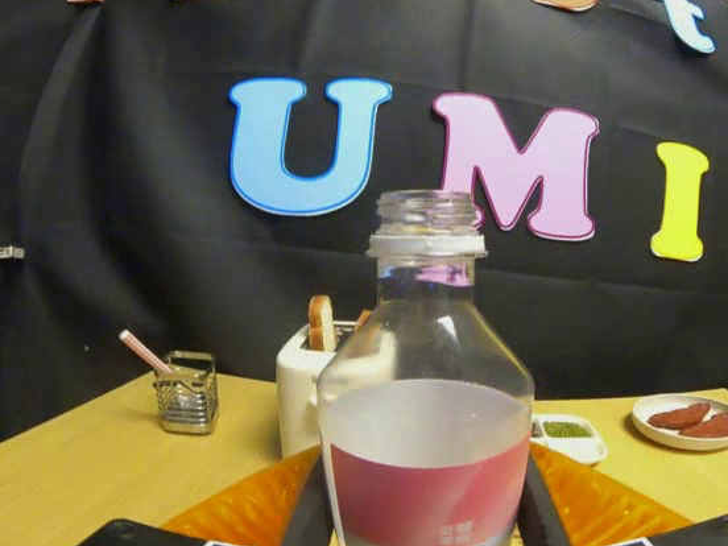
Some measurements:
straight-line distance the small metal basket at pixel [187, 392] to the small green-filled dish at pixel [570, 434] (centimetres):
51.2
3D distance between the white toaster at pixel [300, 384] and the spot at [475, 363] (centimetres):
34.3
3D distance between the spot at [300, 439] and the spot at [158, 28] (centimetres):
97.1
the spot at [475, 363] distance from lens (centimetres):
10.4
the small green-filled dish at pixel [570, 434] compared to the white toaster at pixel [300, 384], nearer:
white toaster
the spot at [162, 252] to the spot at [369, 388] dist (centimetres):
75.3
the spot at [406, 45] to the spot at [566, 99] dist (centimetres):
35.0
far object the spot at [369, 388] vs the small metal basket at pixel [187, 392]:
small metal basket at pixel [187, 392]
